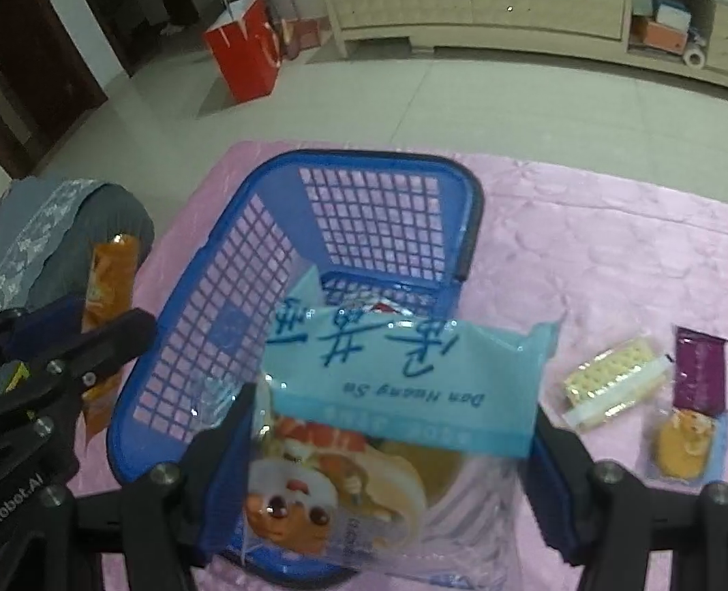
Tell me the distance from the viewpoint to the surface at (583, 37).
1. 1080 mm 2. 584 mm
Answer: 1
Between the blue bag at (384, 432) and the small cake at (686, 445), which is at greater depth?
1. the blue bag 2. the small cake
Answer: 2
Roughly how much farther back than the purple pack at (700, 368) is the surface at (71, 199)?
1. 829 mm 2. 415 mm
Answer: 2
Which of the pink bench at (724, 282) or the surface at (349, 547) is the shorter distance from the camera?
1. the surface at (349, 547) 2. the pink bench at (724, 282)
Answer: 1
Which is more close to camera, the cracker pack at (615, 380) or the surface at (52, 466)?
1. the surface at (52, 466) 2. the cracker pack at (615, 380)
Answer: 1
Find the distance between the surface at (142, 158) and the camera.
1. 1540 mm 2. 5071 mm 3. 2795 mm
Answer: 1
